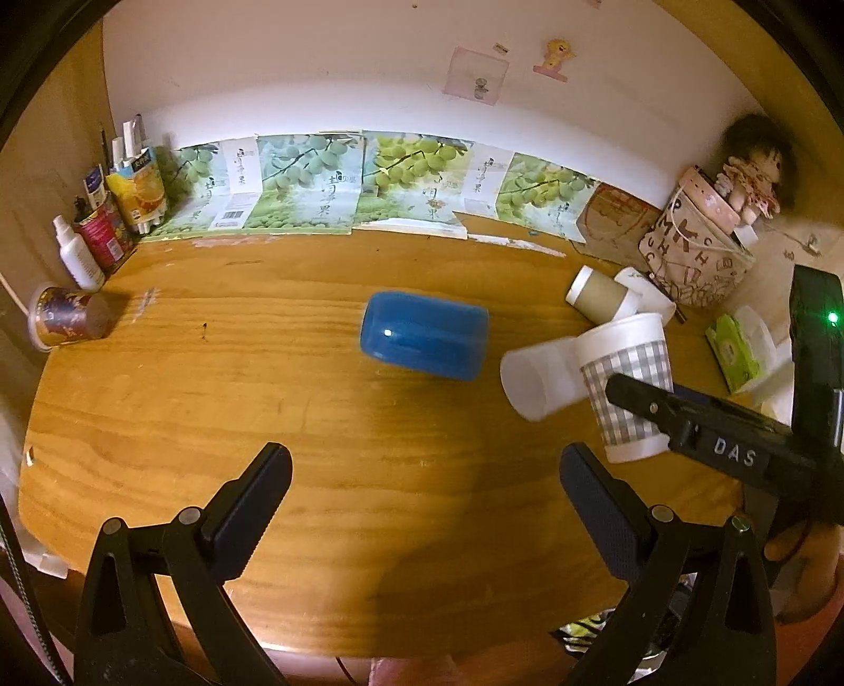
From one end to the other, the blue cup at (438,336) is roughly 99 mm.
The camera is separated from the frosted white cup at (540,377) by 249 mm.
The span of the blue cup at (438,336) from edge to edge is 61 mm.
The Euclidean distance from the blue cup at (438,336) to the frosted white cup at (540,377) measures 89 mm.
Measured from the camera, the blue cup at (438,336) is 254 mm away.
